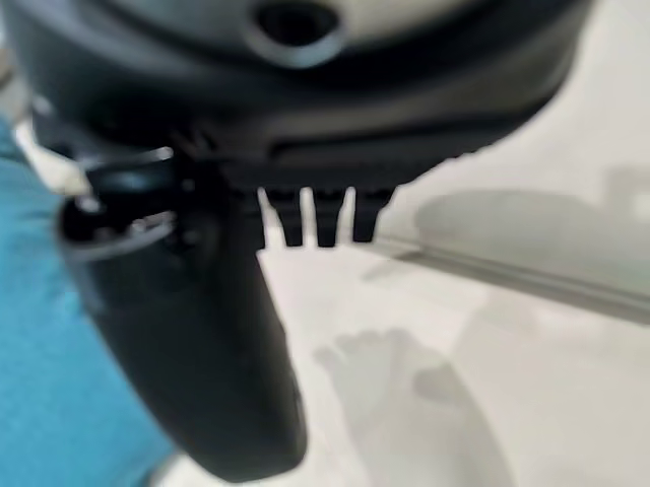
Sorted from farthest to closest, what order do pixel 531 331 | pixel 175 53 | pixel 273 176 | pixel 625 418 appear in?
pixel 531 331 → pixel 625 418 → pixel 273 176 → pixel 175 53

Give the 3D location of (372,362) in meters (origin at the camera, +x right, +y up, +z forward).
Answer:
(0.043, -0.098, 0.275)

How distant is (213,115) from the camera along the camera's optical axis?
48 mm

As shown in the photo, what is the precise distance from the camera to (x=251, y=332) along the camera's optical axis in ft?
0.25

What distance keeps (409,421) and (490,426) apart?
5.6cm

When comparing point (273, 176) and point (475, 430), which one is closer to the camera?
point (273, 176)

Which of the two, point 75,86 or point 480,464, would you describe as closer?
point 75,86

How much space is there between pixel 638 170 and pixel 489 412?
0.17m

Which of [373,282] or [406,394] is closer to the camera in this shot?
[406,394]

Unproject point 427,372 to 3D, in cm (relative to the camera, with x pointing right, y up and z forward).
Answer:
(8.1, -9.4, 24.3)

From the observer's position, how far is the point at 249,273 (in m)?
0.07

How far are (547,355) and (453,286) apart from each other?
0.08m

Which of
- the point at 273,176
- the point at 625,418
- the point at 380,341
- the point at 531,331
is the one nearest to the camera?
the point at 273,176

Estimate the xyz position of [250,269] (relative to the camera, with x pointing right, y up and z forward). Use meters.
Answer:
(-0.018, -0.004, 0.074)

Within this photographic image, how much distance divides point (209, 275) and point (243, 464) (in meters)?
0.07

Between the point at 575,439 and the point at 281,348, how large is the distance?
0.20 meters

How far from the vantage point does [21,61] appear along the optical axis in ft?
0.14

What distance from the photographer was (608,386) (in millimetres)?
177

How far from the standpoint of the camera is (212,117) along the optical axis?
0.05 meters

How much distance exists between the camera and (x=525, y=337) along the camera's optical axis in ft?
0.70

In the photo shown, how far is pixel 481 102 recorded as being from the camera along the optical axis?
0.05 metres

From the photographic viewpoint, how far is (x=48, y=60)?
0.139 ft
